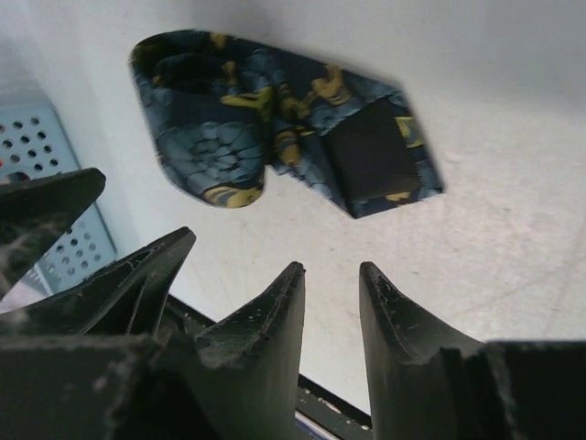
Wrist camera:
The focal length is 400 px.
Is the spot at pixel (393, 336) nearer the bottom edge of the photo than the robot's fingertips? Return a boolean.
true
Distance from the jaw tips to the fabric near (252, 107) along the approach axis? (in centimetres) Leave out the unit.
8.8
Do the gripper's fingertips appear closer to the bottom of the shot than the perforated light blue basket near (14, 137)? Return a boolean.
true
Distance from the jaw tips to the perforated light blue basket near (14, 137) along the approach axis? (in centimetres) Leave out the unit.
22.3
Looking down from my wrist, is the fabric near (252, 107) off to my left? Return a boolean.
true
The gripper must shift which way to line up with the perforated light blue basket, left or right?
left
